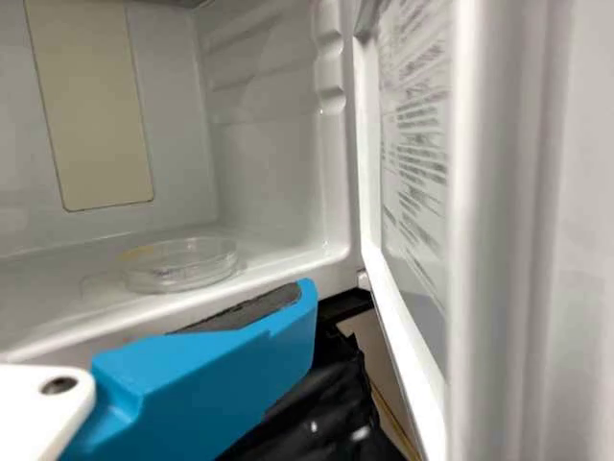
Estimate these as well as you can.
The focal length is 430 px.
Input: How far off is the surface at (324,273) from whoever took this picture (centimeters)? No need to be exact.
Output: Maybe 37 cm.
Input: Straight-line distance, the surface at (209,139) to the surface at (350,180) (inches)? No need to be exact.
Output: About 10 in.
